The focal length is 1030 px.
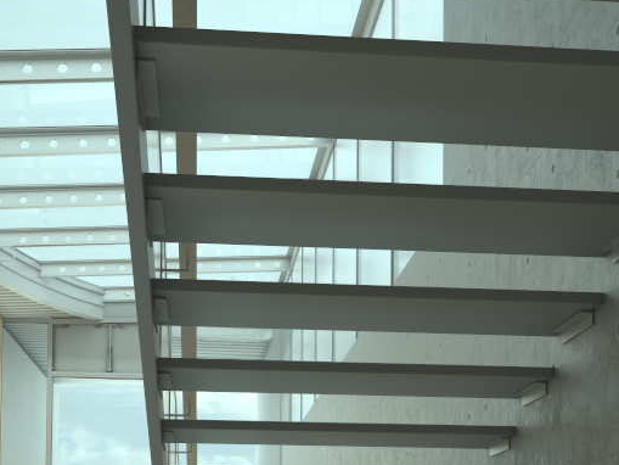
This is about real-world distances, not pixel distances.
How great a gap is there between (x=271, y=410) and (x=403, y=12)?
10662 millimetres

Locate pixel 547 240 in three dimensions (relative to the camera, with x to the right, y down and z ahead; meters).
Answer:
(0.76, 0.03, 3.46)

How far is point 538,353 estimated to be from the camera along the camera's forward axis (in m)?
4.21

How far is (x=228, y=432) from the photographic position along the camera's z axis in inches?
172

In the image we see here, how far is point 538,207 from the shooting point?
3180mm

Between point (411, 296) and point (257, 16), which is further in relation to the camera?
point (257, 16)

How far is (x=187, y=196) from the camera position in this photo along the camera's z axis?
10.2 feet

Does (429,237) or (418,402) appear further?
(418,402)

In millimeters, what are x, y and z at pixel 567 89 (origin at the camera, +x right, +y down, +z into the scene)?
(652, -341, 2845)

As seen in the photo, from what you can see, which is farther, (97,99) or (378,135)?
(97,99)

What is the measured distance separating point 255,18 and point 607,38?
6.02m

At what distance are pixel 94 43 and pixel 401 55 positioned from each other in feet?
24.5

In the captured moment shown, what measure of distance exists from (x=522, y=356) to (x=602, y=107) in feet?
5.54

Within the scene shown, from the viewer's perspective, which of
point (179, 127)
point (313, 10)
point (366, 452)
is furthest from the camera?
point (313, 10)

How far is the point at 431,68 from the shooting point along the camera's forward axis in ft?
9.00

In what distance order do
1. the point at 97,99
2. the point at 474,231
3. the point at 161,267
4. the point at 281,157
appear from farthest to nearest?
1. the point at 281,157
2. the point at 97,99
3. the point at 161,267
4. the point at 474,231

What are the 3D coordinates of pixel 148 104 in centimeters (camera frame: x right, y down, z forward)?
(-42, -32, 291)

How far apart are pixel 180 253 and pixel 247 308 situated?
3.84 ft

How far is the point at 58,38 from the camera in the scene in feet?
31.5

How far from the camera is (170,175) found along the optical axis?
3.04 m

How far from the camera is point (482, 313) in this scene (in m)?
3.71

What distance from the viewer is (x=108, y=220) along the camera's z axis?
14.5m

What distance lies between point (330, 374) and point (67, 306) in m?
13.6
